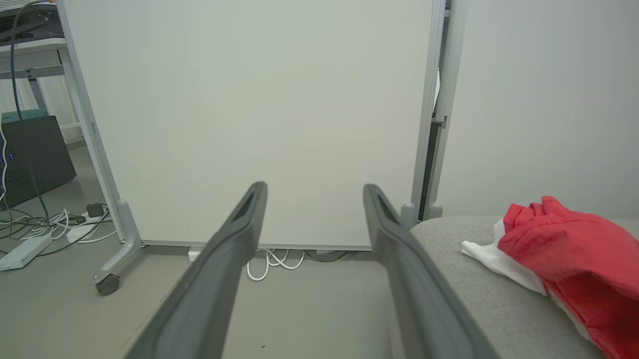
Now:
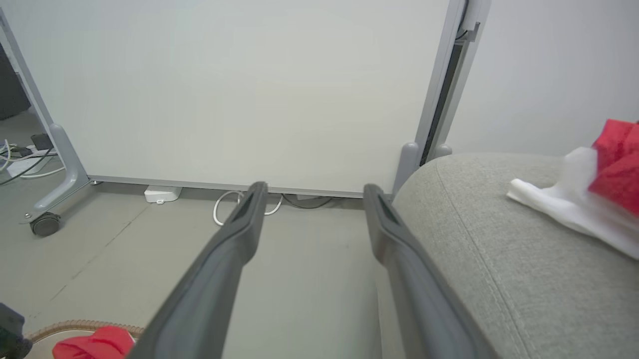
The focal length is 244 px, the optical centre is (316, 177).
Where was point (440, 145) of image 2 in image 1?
[432, 204]
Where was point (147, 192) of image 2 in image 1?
[189, 253]
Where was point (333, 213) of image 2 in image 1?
[348, 265]
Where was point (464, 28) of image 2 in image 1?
[436, 120]
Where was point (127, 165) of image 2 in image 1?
[176, 231]
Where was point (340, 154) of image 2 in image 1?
[351, 215]
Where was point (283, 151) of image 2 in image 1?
[304, 214]
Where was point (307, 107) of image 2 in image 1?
[323, 181]
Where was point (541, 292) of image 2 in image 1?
[473, 311]
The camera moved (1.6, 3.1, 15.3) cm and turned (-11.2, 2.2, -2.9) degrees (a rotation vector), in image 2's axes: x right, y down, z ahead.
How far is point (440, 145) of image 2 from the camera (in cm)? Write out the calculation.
Same point in image 1: (432, 204)
Lens distortion: small
With the camera's turn undone = (432, 204) rotated by (11.2, -2.2, 2.9) degrees = (420, 162)
Disparity in x = 420 - 440 = -20 px
Pixels from centre = 420 - 316 = 104 px
Depth = (focal length * move right - pixels from centre * move ahead) / disparity = (244 * 1.6 - 104 * 15.3) / (-20) = (390.4 - 1591.2) / (-20) = -1200.8 / (-20) = 60.0 cm
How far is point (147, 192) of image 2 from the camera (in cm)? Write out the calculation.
Same point in image 1: (189, 253)
Lens distortion: small
With the camera's turn undone = (189, 253) rotated by (11.2, -2.2, 2.9) degrees = (180, 198)
Disparity in x = 180 - 147 = 33 px
Pixels from centre = 180 - 316 = -136 px
Depth = (focal length * move right - pixels from centre * move ahead) / disparity = (244 * 1.6 - (-136) * 15.3) / 33 = (390.4 - (-2080.8)) / 33 = 2471.2 / 33 = 74.9 cm
